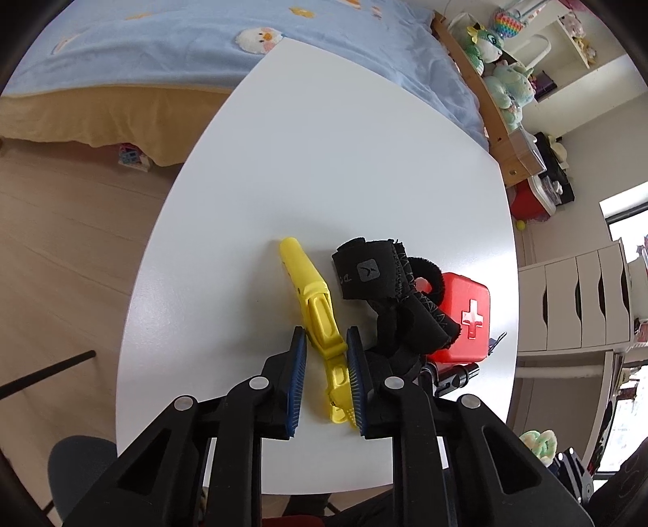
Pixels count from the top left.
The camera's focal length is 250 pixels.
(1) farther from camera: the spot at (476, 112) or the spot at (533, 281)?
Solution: spot at (533, 281)
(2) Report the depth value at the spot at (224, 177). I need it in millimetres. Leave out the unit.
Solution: 128
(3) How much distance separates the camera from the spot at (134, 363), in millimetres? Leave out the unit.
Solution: 91
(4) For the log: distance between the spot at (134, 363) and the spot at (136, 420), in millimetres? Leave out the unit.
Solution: 32
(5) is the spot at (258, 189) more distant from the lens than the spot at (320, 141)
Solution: No
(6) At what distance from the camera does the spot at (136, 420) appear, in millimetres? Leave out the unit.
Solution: 83
